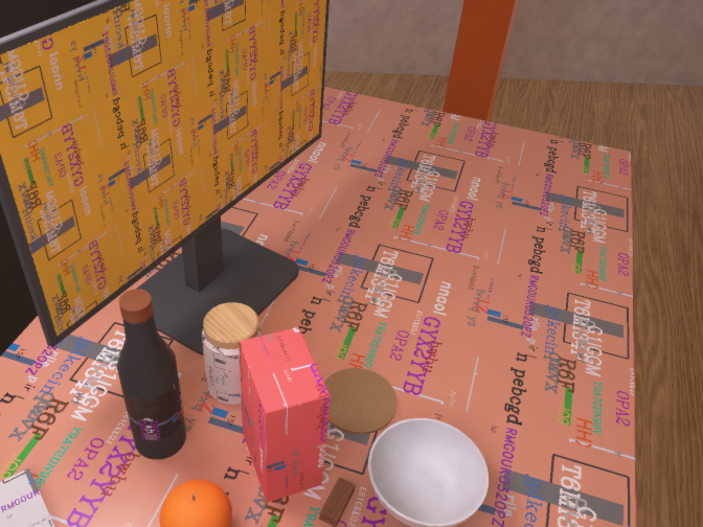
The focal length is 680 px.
Input: What's the z-distance of the jar at (225, 348) from the camera?
A: 772 mm B: 456 mm C: 159 mm D: 269 mm
Output: A
Input: Estimate depth: the point at (6, 412).
A: 808 mm B: 395 mm
Output: A
Input: Camera-wise, the point at (182, 305) or the box at (284, 412), which is closer?
A: the point at (182, 305) B: the box at (284, 412)
Output: B
Input: Judge whether the point at (130, 395) lies more than 1000 mm away from the camera.
A: Yes B: No
Output: B
Input: What's the z-distance of the monitor at (146, 149) from the camera?
A: 732 mm B: 149 mm C: 253 mm D: 431 mm
Output: A
Input: From where the camera sits, does the bottle at (150, 381) lie nearer than the point at (231, 307)?
A: No B: Yes
Output: B
